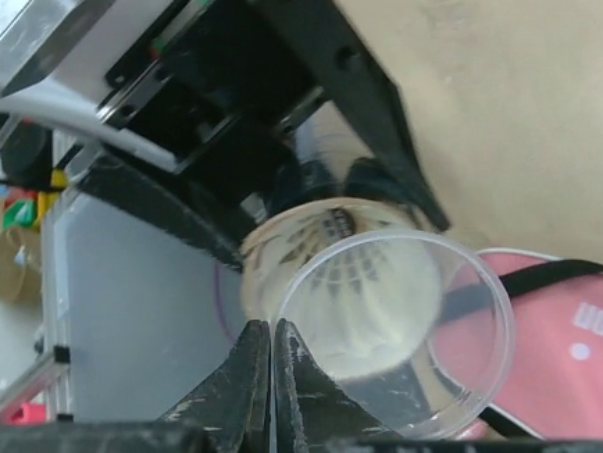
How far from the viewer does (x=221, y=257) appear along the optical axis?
23.4 cm

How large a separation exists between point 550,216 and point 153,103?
30.6 centimetres

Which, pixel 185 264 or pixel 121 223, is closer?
pixel 185 264

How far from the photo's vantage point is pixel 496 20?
0.488m

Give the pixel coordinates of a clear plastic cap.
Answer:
(400, 336)

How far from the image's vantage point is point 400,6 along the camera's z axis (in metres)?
0.570

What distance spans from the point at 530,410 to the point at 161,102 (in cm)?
27.9

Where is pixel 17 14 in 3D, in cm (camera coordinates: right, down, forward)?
(-7.8, -5.8, 14.9)

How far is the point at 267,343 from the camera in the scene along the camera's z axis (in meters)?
0.119

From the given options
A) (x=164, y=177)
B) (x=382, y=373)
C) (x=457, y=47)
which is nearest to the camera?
(x=382, y=373)

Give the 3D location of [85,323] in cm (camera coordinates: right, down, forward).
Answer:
(-32.8, 14.6, 80.7)

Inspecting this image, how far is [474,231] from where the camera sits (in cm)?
44.1

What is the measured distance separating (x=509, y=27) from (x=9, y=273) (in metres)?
2.464

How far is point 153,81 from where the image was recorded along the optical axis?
20.8cm

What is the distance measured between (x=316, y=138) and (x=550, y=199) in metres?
0.247

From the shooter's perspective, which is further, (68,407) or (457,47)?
(68,407)

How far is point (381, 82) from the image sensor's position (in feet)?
0.737

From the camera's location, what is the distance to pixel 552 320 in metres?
0.340
